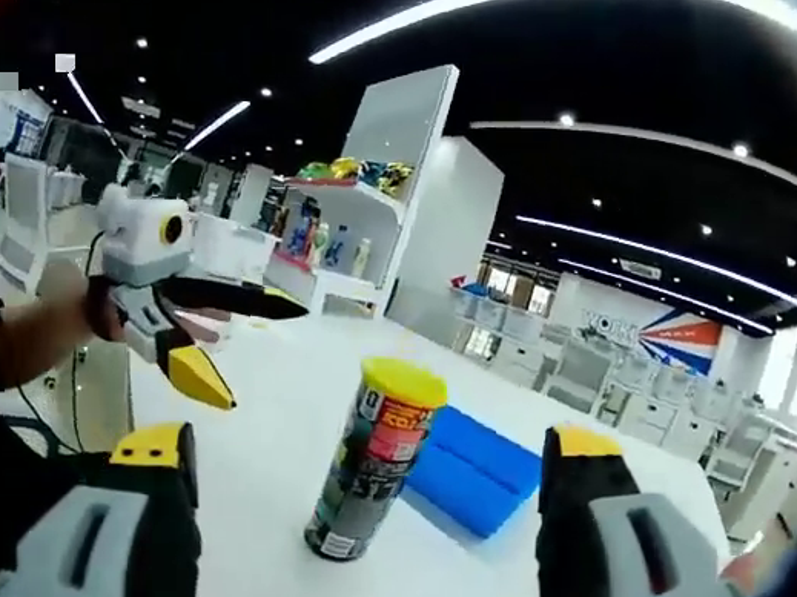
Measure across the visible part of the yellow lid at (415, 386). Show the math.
Actual size: about 6.7 cm
Opposite edges: (363, 363), (446, 401)
Apparent size = sqrt((446 - 363)^2 + (401 - 363)^2) = 91 px
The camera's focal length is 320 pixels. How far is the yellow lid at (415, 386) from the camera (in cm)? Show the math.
Depth = focal length * actual size / apparent size = 320 * 6.7 / 91 = 23.6 cm
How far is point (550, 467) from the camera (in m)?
0.07
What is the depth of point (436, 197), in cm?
316.8
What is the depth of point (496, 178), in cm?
372.9
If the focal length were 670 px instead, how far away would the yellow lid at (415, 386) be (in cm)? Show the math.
Depth = focal length * actual size / apparent size = 670 * 6.7 / 91 = 49.3 cm
